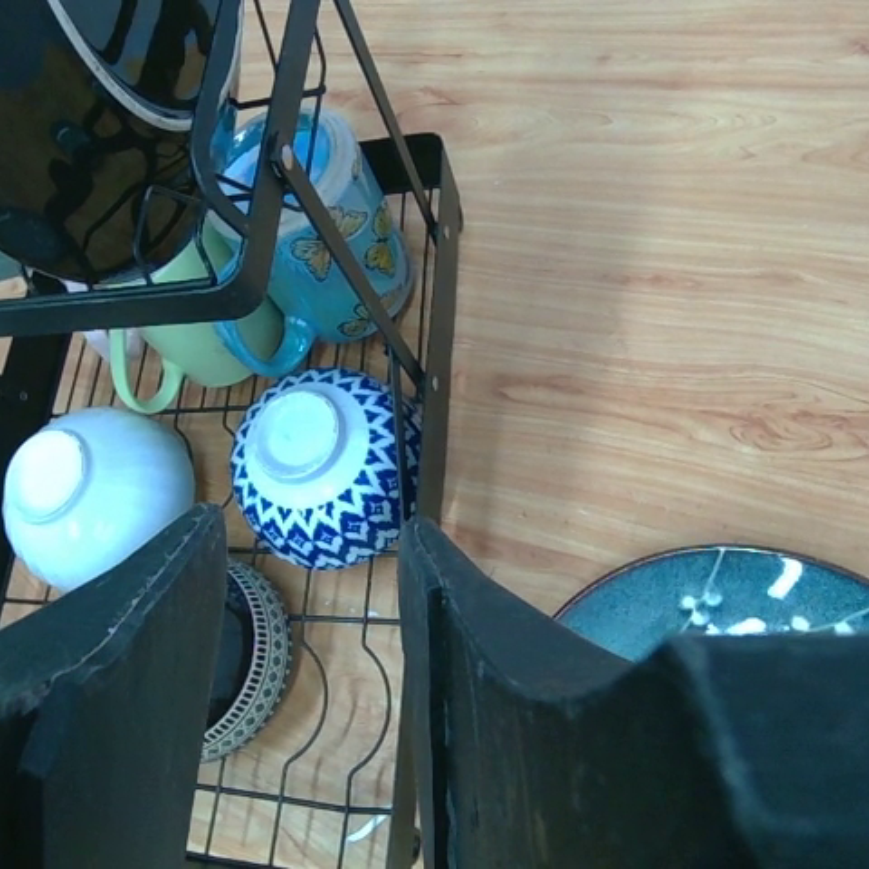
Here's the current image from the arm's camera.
What advance is still needed to bring the fingertips level with the round teal plate located at (x=706, y=589) (m)?
0.094m
What advance is still needed to bring the fingertips level with the green mug located at (x=196, y=357) (m)?
0.246m
What advance is still needed to bring the fingertips level with the butterfly mug located at (x=312, y=294) (m)?
0.248m
What advance is still needed to bring the fingertips level with the rack located at (x=312, y=788) (m)?
0.033m
how far left or right do the fingers have to go to be in line with the green mug located at (x=196, y=357)
Measure in m.
left by 0.080m
Is the round teal plate located at (x=706, y=589) left or right of the gripper, and by how much (m)?
right by 0.179m
